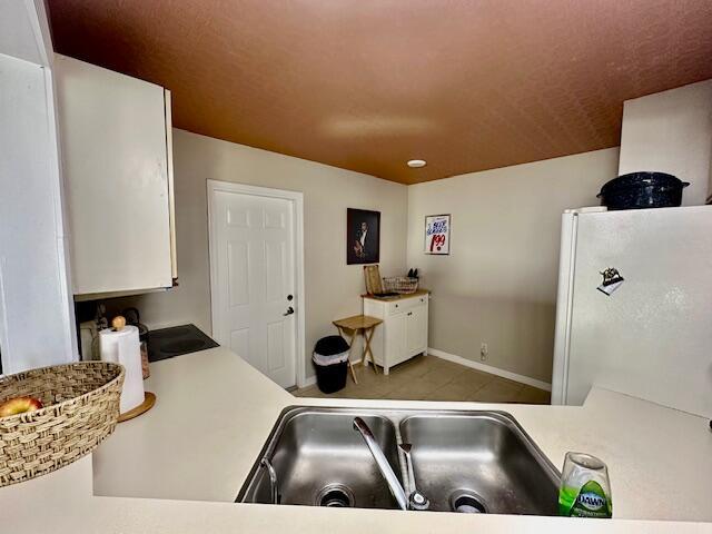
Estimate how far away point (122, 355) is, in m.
1.018
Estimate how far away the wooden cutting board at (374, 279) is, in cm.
354.7
